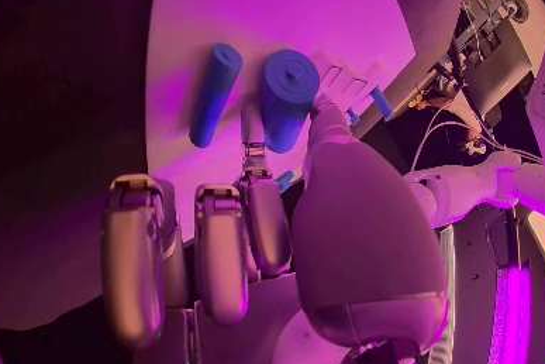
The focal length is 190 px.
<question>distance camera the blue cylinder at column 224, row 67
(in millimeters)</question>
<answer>Roughly 73 mm from the viewpoint.</answer>
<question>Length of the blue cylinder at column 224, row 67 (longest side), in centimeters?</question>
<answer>I'd say 4.9 cm.</answer>
